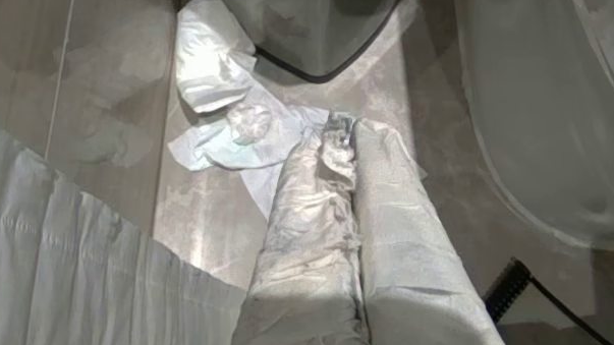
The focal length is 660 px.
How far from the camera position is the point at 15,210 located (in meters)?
0.196

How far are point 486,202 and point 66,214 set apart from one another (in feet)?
1.869

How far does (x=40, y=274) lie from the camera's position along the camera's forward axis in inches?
8.47

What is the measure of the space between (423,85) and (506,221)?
0.175 meters

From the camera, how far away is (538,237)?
0.719m

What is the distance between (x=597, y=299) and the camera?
70.1 centimetres

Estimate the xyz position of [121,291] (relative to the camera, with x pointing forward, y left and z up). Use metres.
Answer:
(0.296, 0.082, -0.053)

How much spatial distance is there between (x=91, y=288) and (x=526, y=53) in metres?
0.462

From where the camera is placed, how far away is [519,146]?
26.20 inches

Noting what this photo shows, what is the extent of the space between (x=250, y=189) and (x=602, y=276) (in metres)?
0.380

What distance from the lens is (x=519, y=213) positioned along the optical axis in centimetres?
72.6

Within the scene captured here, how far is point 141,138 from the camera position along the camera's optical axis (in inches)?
25.77

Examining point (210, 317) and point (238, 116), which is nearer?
point (210, 317)

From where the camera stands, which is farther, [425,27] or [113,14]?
[425,27]

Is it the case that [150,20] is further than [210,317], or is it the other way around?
[150,20]

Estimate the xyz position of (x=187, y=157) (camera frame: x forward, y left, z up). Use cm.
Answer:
(74.9, 13.3, 1.8)

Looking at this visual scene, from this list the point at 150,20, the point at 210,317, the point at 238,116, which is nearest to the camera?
the point at 210,317

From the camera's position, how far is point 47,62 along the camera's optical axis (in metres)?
0.429

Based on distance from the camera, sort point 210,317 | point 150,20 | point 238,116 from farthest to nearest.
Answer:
point 238,116
point 150,20
point 210,317

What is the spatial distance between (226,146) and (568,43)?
0.385 meters

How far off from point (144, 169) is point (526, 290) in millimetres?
414

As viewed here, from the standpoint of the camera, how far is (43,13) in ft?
1.362

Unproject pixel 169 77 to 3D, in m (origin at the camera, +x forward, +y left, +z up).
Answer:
(0.747, 0.153, 0.106)
